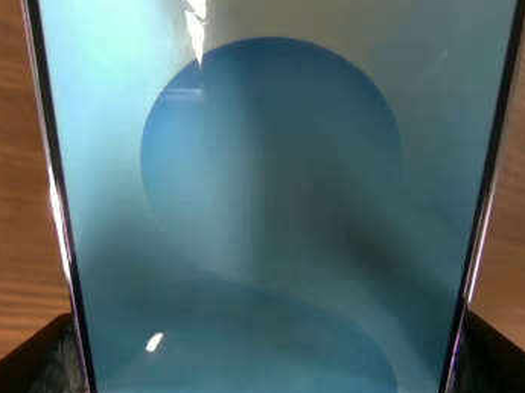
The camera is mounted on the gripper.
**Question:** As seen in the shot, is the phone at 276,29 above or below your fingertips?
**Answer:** above

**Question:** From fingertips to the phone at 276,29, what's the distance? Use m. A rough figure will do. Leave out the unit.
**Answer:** 0.06

